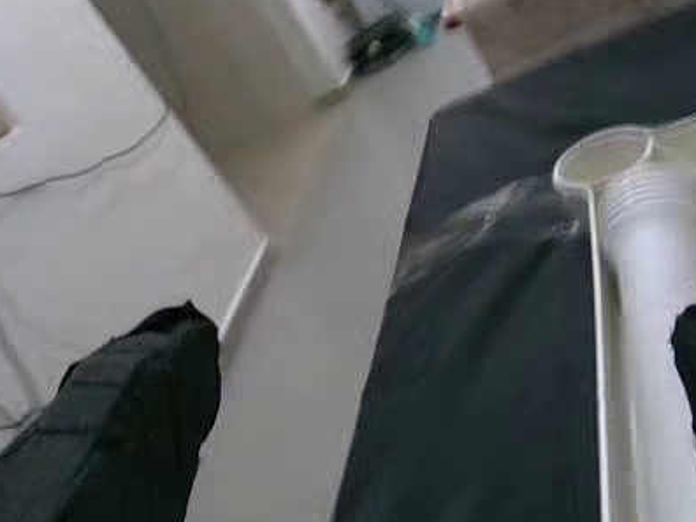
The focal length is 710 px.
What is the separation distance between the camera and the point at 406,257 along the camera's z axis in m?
0.475

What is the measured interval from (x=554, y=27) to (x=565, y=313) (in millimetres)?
659

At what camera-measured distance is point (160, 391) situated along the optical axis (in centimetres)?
8.4

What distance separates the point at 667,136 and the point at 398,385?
19.0 centimetres

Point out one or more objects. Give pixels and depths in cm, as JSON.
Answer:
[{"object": "round corner socket", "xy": [603, 162], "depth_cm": 37.2}]

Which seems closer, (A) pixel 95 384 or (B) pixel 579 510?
(A) pixel 95 384

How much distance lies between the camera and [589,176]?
1.215 feet

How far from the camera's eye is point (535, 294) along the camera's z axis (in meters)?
0.372

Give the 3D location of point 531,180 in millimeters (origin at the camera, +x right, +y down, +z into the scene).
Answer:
(120, -52, 460)

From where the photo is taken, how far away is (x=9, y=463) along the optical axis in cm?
7.1

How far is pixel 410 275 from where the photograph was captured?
0.455 meters

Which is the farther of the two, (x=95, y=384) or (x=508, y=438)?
(x=508, y=438)

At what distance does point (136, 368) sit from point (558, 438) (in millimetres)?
243

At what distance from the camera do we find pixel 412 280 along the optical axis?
45.1 cm

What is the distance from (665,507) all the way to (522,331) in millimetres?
158

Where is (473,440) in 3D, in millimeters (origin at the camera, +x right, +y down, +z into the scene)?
(57, 81, 318)

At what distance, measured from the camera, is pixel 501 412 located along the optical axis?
321 mm
